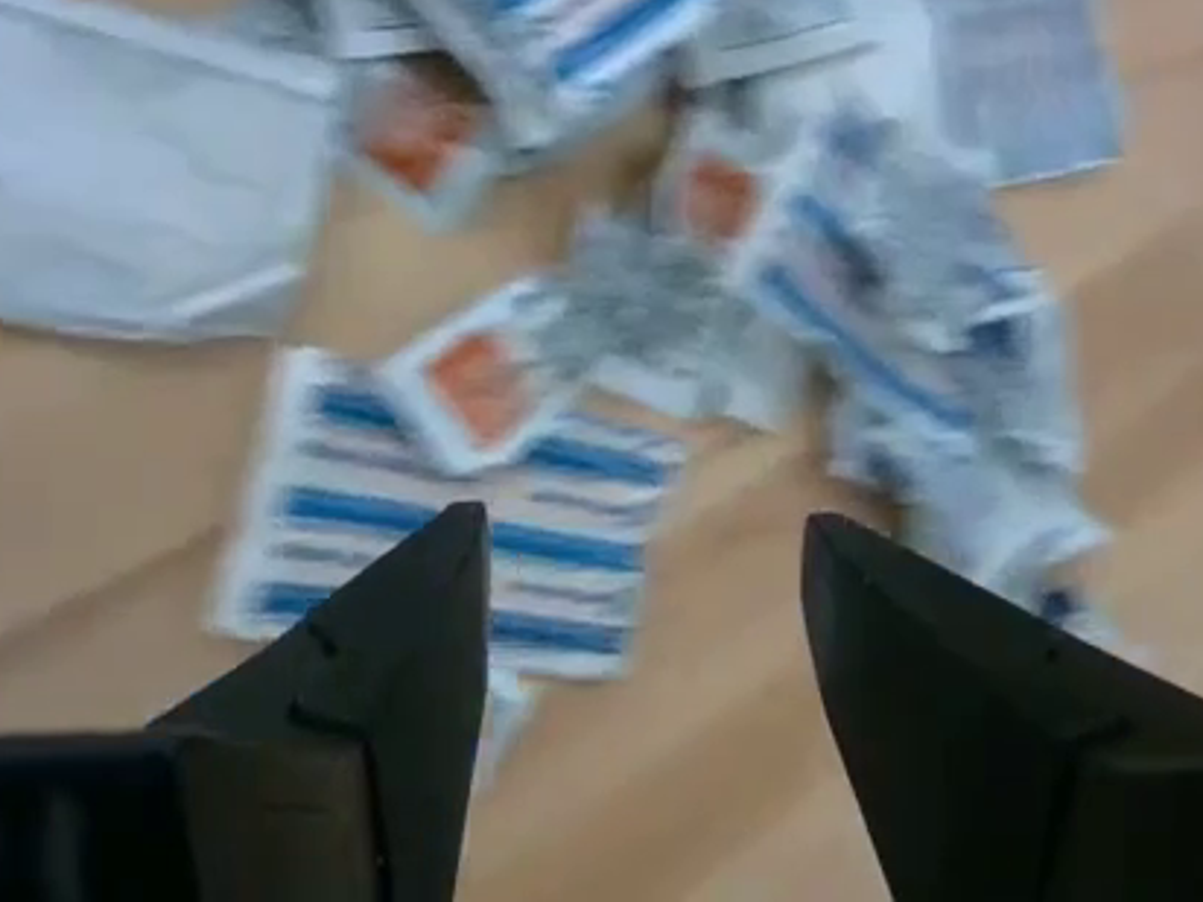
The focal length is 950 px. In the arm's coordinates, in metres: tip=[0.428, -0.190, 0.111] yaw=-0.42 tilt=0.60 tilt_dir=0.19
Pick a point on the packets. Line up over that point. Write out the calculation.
Packets: at (594, 258)
Going straight down, the gripper lands at: (408, 476)
Offset right in the picture ≈ 0.040 m
Offset up in the picture ≈ 0.044 m
Picture right, in the arm's axes = (cos(yaw), sin(yaw)) = (cos(-0.42), sin(-0.42)) = (0.913, -0.408)
Picture up, in the arm's axes = (-sin(yaw), cos(yaw)) = (0.408, 0.913)
Move = offset right · picture right + offset up · picture up = 0.040 · (0.913, -0.408) + 0.044 · (0.408, 0.913) = (0.054, 0.024) m
New position = tip + move = (0.428, -0.190) + (0.054, 0.024) = (0.482, -0.166) m
Length of the move = √(0.054² + 0.024²) = 0.059 m
Lined up to begin with (within 0.02 m)? 0.059 ≥ 0.02, so no
